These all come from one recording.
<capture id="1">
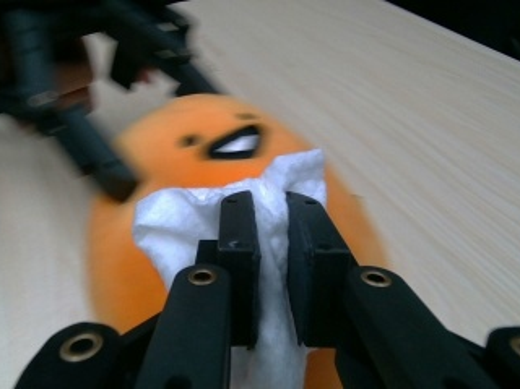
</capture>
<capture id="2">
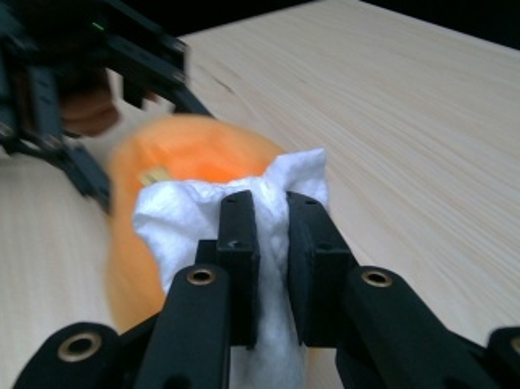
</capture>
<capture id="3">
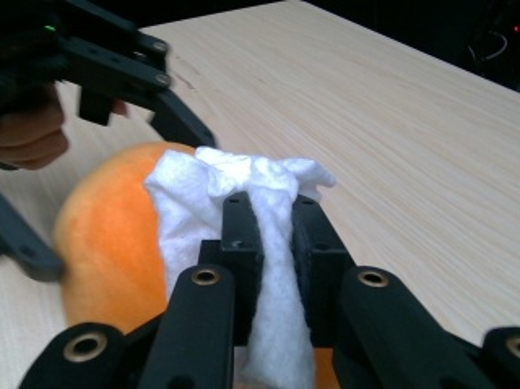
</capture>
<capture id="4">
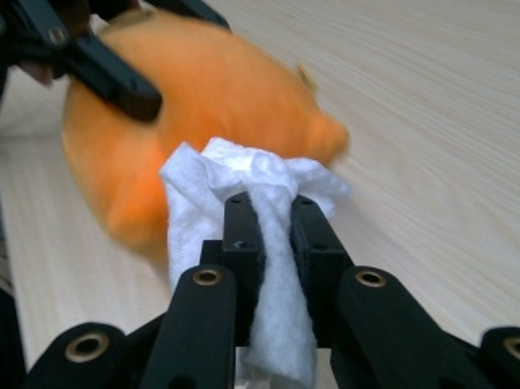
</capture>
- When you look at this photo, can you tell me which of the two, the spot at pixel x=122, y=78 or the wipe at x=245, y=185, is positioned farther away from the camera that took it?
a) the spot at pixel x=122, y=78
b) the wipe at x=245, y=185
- a)
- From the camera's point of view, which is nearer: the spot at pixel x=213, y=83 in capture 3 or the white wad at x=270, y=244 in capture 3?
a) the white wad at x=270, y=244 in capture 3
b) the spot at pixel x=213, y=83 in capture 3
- a)
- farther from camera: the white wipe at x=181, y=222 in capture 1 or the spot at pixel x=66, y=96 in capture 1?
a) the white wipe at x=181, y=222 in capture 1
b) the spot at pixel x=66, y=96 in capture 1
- b)
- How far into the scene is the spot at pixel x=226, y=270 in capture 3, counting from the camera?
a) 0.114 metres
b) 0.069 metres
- b)
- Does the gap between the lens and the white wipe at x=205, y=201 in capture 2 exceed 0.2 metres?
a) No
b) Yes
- a)
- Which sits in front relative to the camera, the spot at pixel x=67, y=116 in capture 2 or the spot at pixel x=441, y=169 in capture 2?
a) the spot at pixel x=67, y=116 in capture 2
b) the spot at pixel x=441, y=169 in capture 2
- a)
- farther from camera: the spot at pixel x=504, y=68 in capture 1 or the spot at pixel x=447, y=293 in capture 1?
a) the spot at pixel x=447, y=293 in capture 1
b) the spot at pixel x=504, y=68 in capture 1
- b)
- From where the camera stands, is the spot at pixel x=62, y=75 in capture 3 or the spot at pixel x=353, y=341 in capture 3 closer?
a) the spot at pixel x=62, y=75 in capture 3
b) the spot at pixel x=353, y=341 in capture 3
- b)
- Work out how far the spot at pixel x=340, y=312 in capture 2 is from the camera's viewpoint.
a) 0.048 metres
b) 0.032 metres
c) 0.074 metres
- c)
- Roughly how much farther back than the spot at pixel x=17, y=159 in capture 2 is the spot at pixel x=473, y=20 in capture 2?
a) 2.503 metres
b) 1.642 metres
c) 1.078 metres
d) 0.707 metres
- c)
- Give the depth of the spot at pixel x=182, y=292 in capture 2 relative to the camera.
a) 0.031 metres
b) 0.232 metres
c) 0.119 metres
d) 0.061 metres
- d)
